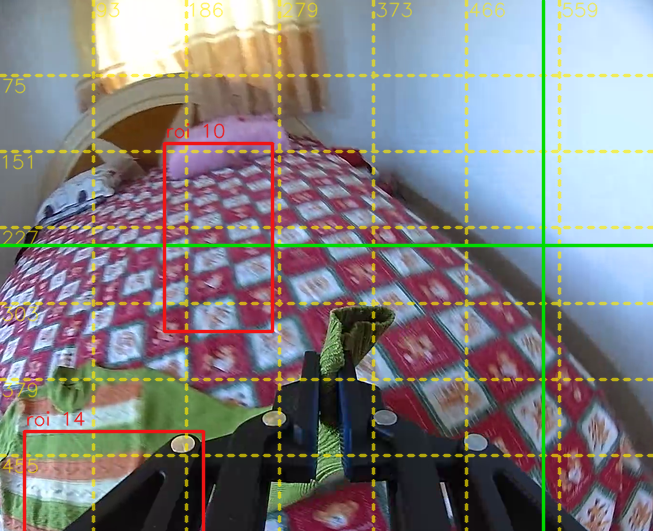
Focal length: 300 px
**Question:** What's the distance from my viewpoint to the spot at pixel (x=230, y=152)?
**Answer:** 114.8 cm

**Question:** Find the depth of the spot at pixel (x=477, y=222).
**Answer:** 142.8 cm

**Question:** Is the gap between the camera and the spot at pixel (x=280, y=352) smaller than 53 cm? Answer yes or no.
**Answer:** yes

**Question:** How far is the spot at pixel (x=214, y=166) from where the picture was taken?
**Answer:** 114.5 cm

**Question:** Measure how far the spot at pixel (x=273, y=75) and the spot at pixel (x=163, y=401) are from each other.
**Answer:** 163.0 cm

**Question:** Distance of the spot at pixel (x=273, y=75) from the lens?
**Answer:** 138.4 cm

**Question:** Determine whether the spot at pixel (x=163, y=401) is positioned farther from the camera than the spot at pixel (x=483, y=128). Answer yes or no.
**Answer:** no

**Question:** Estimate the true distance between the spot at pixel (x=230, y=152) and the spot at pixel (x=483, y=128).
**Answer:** 118.2 cm

